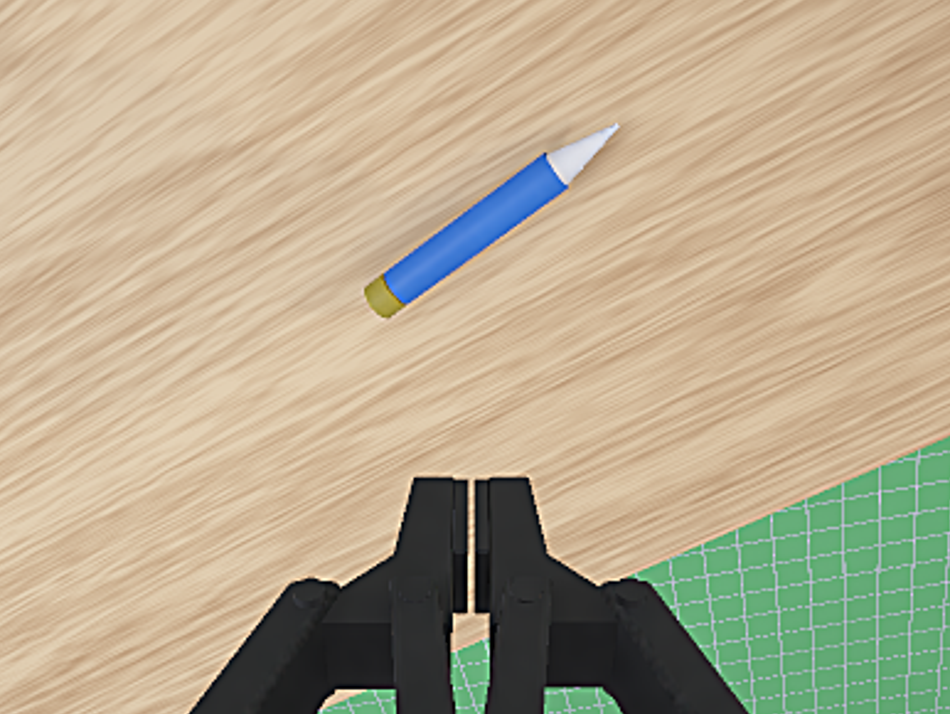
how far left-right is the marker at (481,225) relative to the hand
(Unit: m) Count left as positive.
-0.003
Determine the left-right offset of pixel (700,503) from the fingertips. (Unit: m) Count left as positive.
-0.094
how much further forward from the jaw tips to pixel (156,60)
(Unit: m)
0.161
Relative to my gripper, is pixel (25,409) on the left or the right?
left
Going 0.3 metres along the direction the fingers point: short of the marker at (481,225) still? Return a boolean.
False
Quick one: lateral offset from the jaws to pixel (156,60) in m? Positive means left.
+0.097
